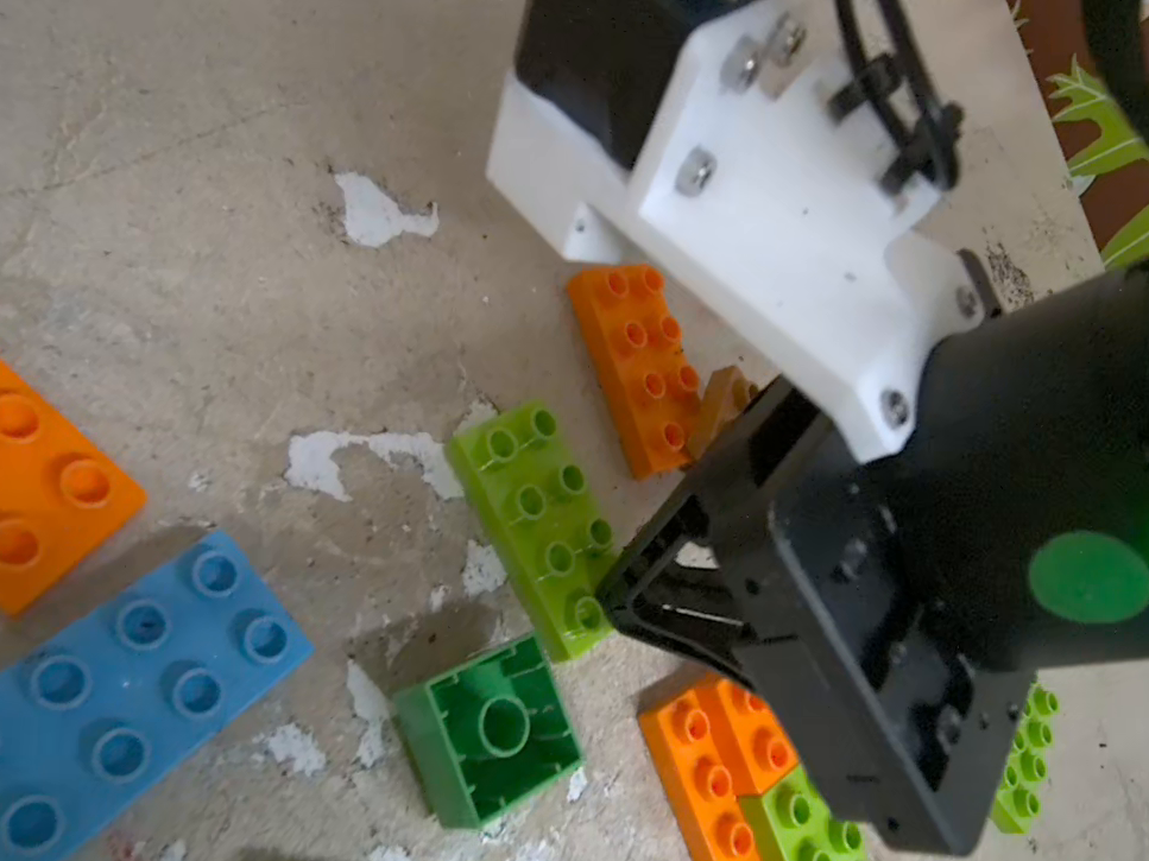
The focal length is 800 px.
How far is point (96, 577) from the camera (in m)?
0.161
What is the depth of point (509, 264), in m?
0.244
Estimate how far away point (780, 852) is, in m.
0.226
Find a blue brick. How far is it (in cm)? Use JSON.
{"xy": [107, 707], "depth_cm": 14.8}
